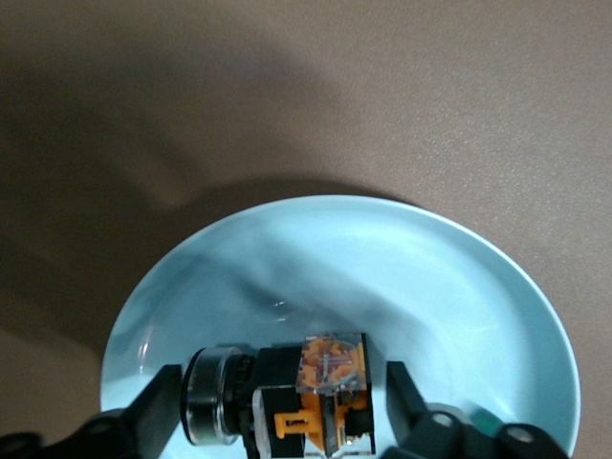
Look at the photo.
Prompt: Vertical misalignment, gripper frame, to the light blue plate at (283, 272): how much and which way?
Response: Target offset 0.049 meters up.

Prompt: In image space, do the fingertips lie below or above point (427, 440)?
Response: The fingertips appear above point (427, 440) in the image.

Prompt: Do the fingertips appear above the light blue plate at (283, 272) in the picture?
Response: No.

